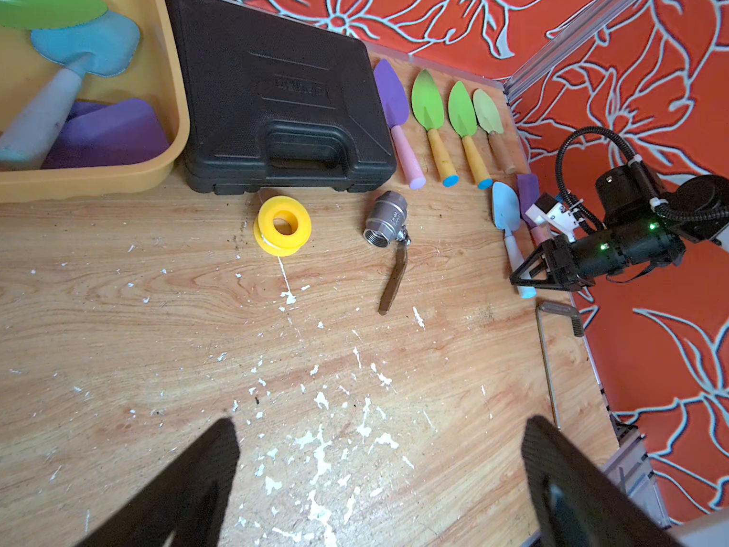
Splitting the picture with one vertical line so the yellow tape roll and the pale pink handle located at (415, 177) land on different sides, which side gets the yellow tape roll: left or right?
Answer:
Left
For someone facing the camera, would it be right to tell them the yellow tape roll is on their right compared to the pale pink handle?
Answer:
Yes
